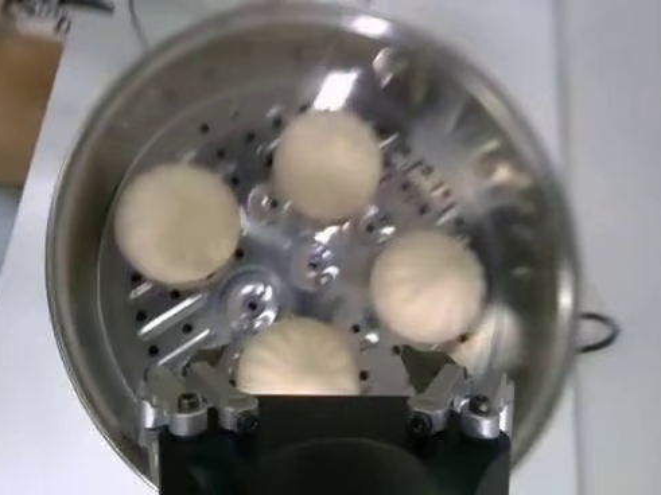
From the lens, point [12, 265] is about 39.5 cm away.
Seen from the camera, point [51, 123] lies at a depth of 43.8 cm.
The camera depth at point [601, 108] is 52.7 cm.
